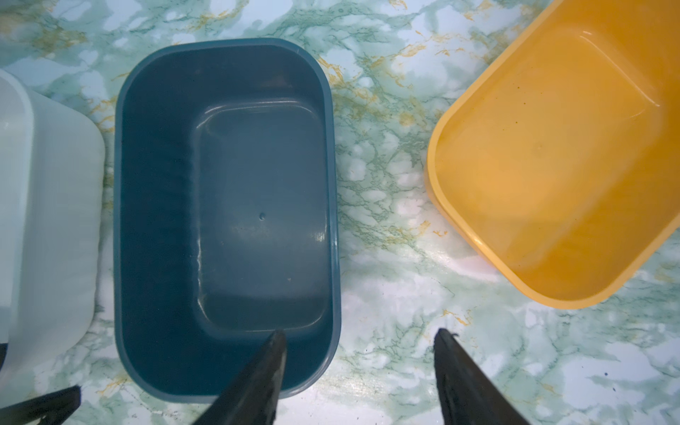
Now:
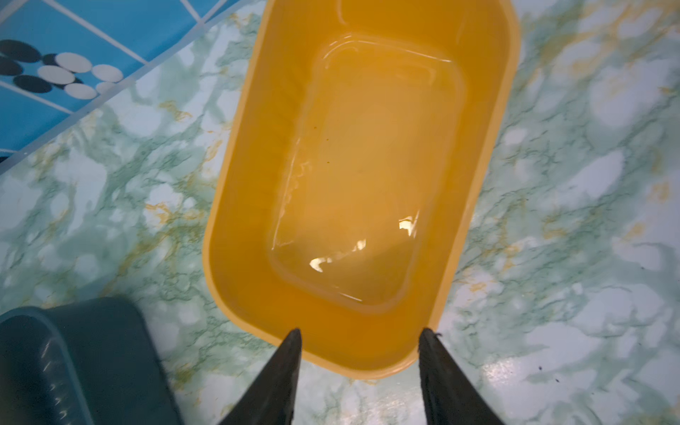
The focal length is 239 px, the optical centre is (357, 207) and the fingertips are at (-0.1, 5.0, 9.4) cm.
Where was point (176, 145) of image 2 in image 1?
[378, 24]
